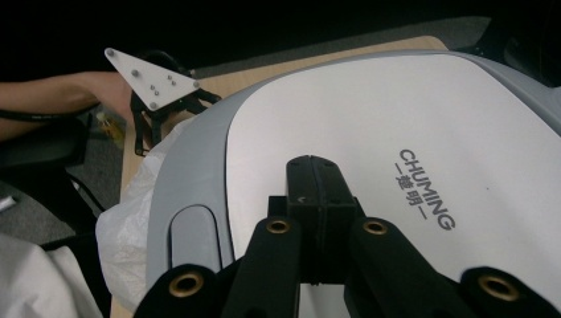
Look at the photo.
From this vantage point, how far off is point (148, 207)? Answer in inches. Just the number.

5.3

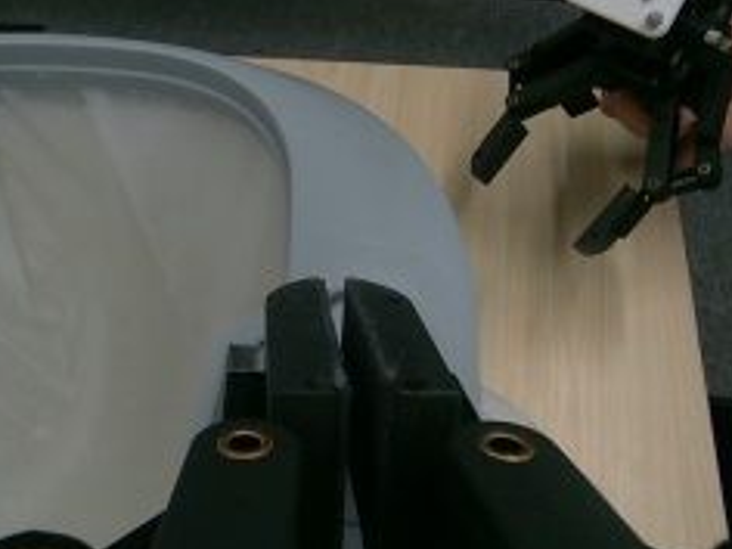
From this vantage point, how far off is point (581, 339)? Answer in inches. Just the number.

16.0

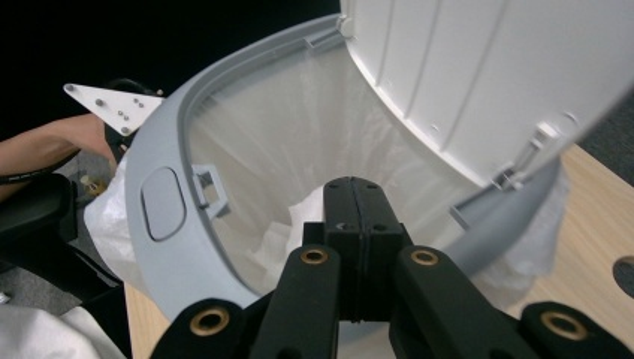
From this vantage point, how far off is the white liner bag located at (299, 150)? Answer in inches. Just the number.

10.0

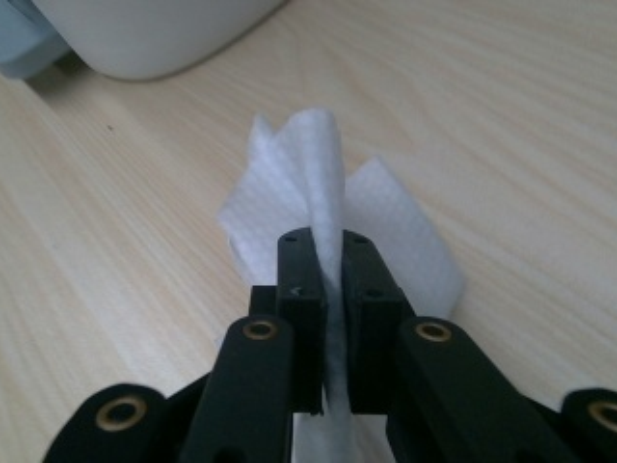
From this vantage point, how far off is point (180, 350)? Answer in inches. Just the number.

5.5

